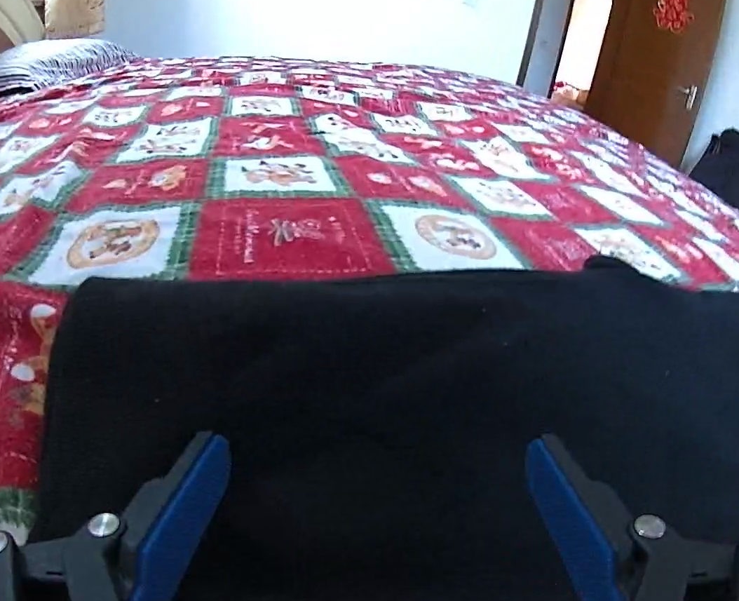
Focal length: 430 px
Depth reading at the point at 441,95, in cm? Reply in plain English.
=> About 82.1cm from the camera.
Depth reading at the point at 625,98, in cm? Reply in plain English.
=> About 239.9cm from the camera.
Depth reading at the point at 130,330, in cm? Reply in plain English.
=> About 11.6cm from the camera.
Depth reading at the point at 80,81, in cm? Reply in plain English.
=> About 69.2cm from the camera.
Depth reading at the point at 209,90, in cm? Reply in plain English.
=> About 54.6cm from the camera.
